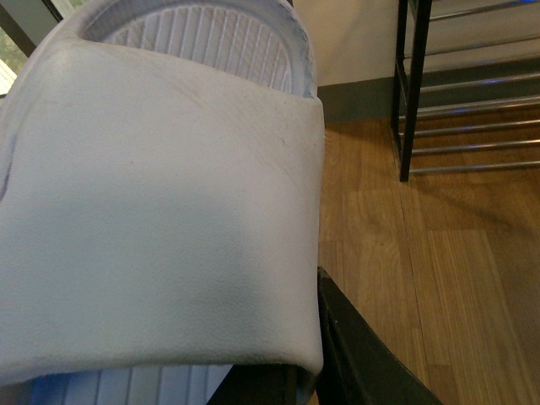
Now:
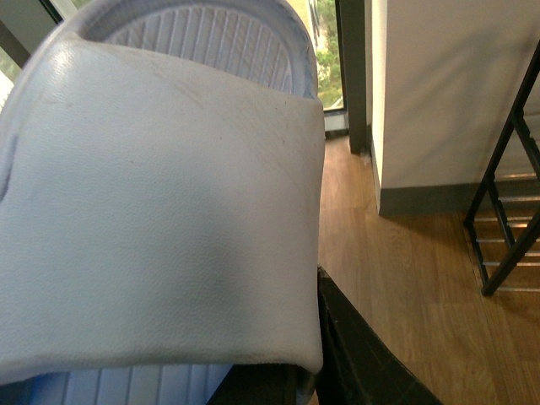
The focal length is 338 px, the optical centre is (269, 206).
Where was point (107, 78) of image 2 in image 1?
moved
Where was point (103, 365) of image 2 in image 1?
on the gripper
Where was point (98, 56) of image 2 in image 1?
moved
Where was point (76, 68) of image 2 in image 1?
moved
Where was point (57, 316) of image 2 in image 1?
moved
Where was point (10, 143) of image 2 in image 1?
moved
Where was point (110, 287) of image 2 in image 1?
moved
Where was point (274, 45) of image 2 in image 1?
moved
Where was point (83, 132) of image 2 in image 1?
moved
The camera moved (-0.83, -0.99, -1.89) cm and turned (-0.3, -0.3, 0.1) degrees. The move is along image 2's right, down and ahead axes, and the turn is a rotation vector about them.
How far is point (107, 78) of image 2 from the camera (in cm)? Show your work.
In image 1: it moved, so can't triangulate
Estimated depth ~ 6.9 cm
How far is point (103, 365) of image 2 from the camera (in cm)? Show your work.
In image 1: it moves with the camera, so can't triangulate
Estimated depth ~ 5.5 cm
